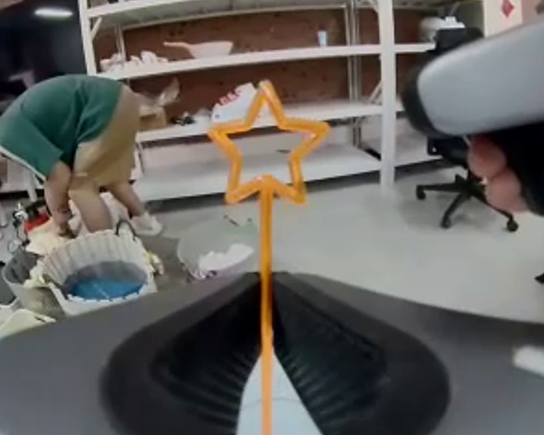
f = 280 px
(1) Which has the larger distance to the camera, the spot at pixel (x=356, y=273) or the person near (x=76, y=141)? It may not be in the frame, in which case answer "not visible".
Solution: The spot at pixel (x=356, y=273)
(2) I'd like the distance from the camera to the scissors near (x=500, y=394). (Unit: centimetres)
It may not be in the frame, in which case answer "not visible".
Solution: not visible
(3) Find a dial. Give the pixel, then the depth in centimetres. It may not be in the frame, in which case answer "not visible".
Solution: not visible
